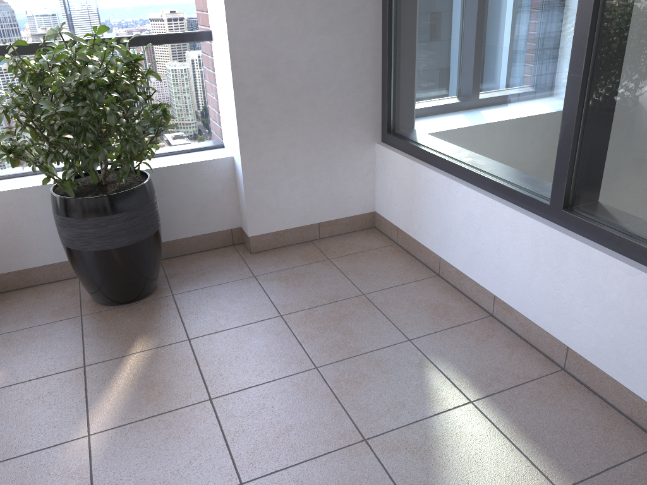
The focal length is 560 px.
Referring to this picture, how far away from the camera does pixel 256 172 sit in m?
2.83

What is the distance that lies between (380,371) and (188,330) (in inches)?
32.8

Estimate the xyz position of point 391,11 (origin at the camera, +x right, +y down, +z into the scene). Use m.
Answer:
(0.33, -1.13, 2.72)

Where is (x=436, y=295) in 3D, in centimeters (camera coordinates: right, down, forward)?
(51, 24, 253)

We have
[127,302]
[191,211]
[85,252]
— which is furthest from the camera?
[191,211]

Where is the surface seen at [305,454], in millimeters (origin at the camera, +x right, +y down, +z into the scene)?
(-55, 647, 1710)

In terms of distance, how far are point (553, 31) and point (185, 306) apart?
183cm

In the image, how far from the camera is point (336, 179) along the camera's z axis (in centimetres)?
303

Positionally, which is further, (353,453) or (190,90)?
(190,90)

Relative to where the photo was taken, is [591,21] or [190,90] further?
[190,90]

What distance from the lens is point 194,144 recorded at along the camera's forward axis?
300cm

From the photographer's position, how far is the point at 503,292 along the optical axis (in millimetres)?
2260

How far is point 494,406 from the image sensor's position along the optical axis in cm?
187

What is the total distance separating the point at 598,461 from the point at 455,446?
0.41 metres

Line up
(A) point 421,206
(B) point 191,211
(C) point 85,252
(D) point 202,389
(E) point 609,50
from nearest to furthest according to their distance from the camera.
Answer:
(E) point 609,50 < (D) point 202,389 < (C) point 85,252 < (A) point 421,206 < (B) point 191,211

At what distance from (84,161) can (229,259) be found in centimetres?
98

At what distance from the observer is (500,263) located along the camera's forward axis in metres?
2.24

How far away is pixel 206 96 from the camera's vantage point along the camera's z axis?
9.61 feet

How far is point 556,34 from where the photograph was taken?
6.00ft

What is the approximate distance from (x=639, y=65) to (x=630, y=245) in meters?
0.52

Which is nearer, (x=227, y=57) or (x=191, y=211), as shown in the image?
(x=227, y=57)

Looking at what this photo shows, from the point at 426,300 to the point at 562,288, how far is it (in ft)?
2.18

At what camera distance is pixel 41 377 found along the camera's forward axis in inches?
82.8
